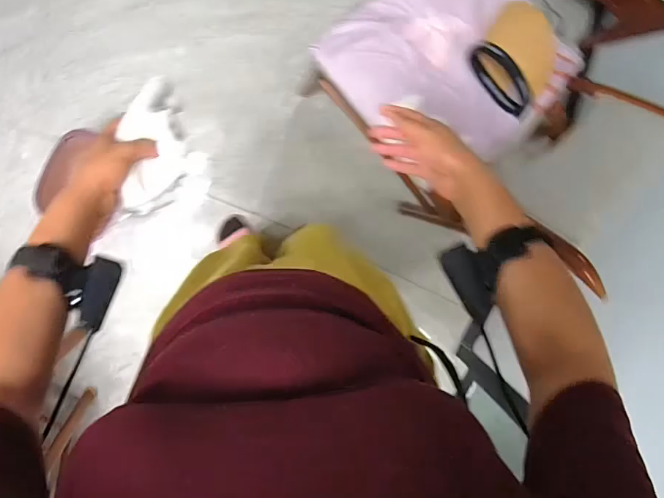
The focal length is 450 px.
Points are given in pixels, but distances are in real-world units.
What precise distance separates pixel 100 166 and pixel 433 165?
352mm

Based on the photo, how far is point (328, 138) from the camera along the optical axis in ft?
4.19

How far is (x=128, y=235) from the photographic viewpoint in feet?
4.03

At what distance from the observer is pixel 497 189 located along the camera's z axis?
16.99 inches

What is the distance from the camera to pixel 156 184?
1.559 feet

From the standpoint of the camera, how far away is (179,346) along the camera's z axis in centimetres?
32.4

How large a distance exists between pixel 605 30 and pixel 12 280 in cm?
167.5

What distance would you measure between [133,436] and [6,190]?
134.2 cm

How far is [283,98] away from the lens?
124.0 centimetres

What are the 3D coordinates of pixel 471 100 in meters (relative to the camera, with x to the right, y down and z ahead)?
(0.287, -0.310, 0.859)

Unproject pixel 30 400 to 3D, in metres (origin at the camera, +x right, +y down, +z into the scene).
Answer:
(-0.234, 0.111, 0.277)

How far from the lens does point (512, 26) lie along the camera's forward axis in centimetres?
74.2

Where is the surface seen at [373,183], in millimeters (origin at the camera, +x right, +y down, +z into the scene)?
(125, -198, 1343)

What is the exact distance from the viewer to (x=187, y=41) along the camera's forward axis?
117.2 cm

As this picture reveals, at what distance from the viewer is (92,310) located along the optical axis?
1.193 ft
